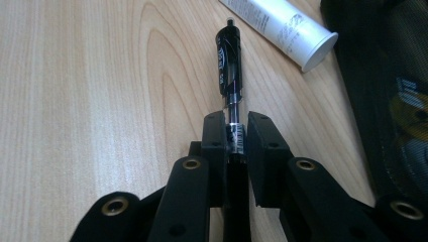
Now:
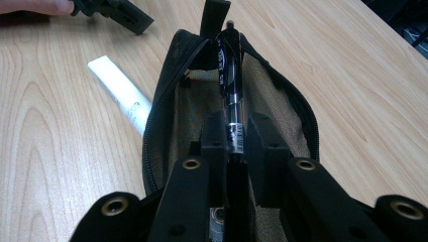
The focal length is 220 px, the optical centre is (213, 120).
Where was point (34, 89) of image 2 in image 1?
[152, 10]
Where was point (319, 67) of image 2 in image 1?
out of view
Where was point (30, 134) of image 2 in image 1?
[158, 58]
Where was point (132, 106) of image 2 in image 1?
[292, 19]
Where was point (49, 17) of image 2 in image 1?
out of view
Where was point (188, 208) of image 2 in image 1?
on the gripper
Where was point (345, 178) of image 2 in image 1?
out of view
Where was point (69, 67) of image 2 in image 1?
out of view
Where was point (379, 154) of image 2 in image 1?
out of view
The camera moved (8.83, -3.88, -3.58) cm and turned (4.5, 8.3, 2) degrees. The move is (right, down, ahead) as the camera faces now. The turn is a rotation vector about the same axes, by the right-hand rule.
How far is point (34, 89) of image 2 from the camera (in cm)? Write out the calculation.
Match in image 1: (152, 10)
Lens distortion: small
With the camera's turn undone = (152, 10) rotated by (-4.5, -8.3, -2) degrees = (115, 28)
Parallax in x = 115 - 34 = 81 px
Pixels from centre = 115 - 213 = -98 px
Depth = (focal length × move right - pixels from centre × move ahead) / parallax = (220 × 8.83 - (-98) × (-3.58)) / 81 = (1942.6 - 350.84) / 81 = 1591.76 / 81 = 19.7 cm
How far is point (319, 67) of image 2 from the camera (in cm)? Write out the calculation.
Match in image 1: out of view, so can't triangulate
Depth by eye ≈ 26.6 cm
